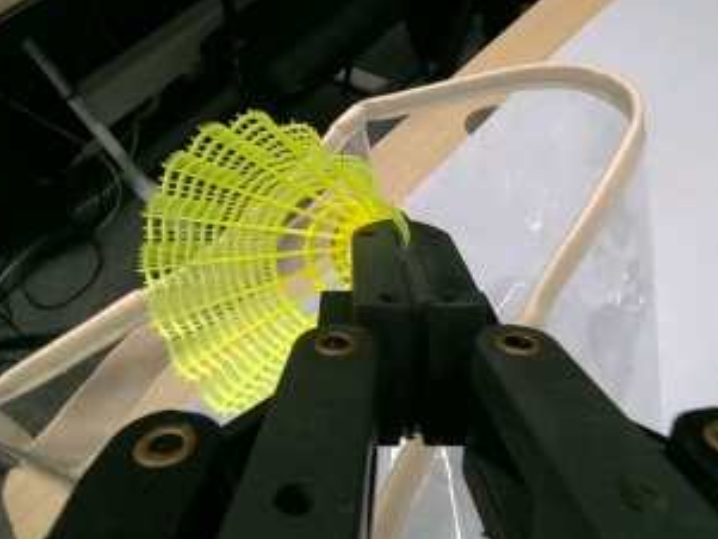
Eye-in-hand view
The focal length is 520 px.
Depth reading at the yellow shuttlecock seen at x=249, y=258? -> About 16.4 cm
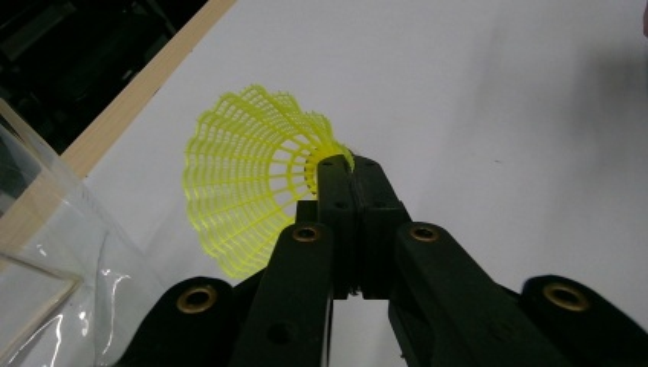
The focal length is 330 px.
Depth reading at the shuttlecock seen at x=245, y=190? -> About 16.0 cm
